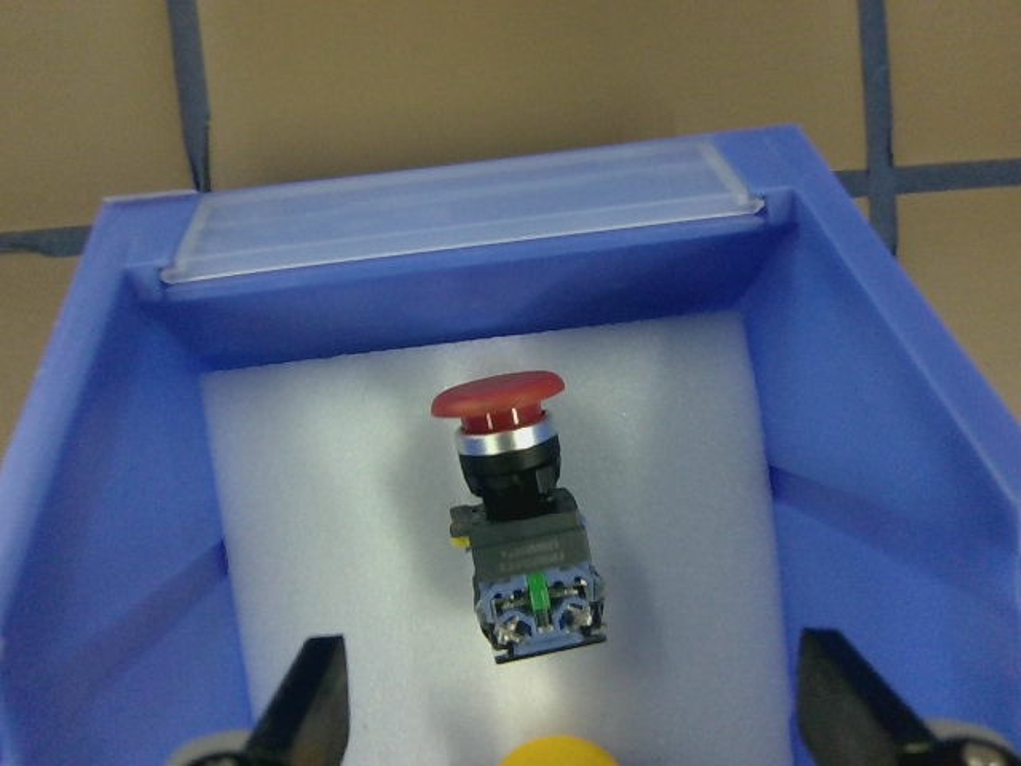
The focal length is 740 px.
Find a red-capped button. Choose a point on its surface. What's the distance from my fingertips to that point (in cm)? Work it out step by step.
Where the fingertips would meet: pixel (568, 650), depth ≈ 16.0 cm
Red-capped button: pixel (501, 402), depth ≈ 20.3 cm
Forward = object depth - fingertip depth = 20.3 - 16.0 = 4.3 cm
Right of the fingertips ≈ -1.5 cm
Down from the fingertips ≈ -5.2 cm
Total distance = √(forward² + right² + down²) = √(4.3² + (-1.5)² + (-5.2)²) = 6.9 cm
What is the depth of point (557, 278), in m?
0.208
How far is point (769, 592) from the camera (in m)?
0.240
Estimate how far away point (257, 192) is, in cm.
21.0
